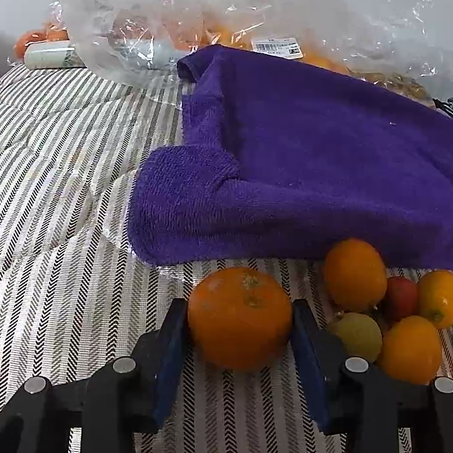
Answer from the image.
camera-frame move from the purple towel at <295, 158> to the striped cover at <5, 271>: 154 millimetres left, 70 millimetres down and 92 millimetres back
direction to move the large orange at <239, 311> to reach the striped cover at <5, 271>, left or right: left
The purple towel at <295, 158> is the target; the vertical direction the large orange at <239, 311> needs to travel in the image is up.
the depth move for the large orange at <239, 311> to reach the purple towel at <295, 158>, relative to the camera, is farther
